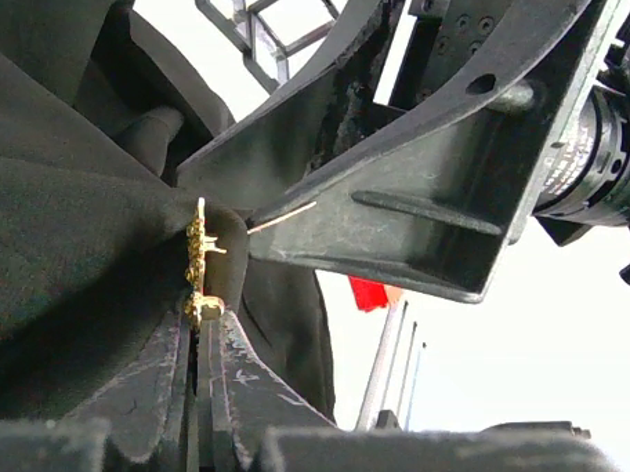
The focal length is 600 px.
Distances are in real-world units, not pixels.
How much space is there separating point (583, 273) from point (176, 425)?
0.70 metres

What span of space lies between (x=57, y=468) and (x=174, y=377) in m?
0.07

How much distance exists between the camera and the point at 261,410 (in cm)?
8.1

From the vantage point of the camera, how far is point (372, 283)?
589 millimetres

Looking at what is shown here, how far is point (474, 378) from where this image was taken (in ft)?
2.56

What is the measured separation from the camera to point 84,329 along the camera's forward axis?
147 millimetres

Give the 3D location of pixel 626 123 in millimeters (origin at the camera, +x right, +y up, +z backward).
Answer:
(113, 41, -243)

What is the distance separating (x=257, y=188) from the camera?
22.1 centimetres

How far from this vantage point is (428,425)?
27.22 inches

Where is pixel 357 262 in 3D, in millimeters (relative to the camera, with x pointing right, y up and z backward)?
(12, -8, -184)

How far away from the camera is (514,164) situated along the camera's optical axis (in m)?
0.19

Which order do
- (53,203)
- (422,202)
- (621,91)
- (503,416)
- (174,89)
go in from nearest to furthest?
(53,203) → (422,202) → (621,91) → (174,89) → (503,416)

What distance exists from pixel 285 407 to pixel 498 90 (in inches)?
4.76

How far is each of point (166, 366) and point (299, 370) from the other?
320mm

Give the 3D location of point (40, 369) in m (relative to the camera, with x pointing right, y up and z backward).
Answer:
(-0.071, -0.035, -0.144)

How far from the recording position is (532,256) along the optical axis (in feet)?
2.32

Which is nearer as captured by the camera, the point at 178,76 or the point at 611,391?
the point at 178,76

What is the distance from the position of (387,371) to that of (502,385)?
8.98 inches

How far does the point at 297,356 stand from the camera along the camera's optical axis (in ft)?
1.36

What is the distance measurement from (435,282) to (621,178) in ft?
0.33

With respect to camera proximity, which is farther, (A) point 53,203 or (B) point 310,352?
(B) point 310,352

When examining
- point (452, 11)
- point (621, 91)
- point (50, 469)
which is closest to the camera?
point (50, 469)

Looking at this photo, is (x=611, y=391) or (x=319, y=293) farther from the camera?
(x=611, y=391)
